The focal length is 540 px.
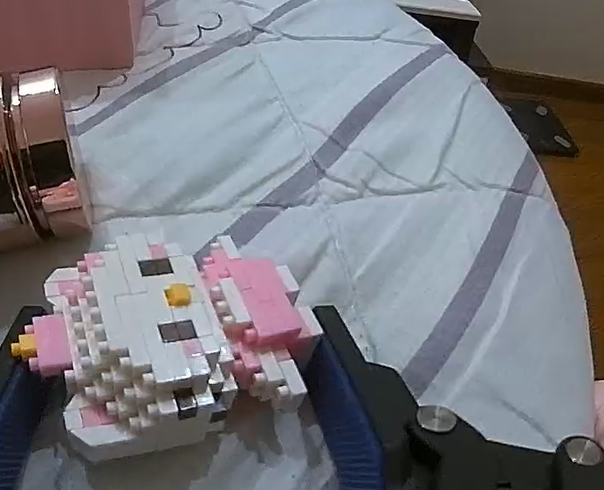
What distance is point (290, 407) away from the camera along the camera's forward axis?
100mm

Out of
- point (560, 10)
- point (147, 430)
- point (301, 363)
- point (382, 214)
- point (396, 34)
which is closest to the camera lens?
point (147, 430)

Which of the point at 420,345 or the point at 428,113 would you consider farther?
the point at 428,113

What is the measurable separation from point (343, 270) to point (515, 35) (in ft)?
5.511

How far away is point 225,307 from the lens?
0.338ft

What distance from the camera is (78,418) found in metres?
0.084

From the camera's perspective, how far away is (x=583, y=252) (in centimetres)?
119.8

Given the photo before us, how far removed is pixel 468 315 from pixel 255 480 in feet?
0.215

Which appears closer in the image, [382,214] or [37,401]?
[37,401]

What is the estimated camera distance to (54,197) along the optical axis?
108 millimetres

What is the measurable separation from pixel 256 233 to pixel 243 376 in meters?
0.049

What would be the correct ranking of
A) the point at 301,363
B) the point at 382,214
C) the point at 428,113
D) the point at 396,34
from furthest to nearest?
the point at 396,34 → the point at 428,113 → the point at 382,214 → the point at 301,363

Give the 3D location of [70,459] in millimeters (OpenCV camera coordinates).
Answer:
(-42, 43, 91)

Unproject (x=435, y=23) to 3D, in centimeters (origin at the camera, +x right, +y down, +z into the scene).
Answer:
(30.6, -46.1, 107.2)

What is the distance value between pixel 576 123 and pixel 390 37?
1.658m

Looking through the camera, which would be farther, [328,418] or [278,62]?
[278,62]

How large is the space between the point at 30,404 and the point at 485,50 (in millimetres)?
1721

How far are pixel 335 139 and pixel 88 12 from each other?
3.93 inches

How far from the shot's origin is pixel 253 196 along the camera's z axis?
0.486 feet

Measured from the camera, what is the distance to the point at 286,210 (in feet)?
0.480

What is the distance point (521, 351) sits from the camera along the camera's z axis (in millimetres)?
125

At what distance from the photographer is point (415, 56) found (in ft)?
0.717

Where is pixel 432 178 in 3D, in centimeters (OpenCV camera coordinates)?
(4.1, -2.0, 16.4)
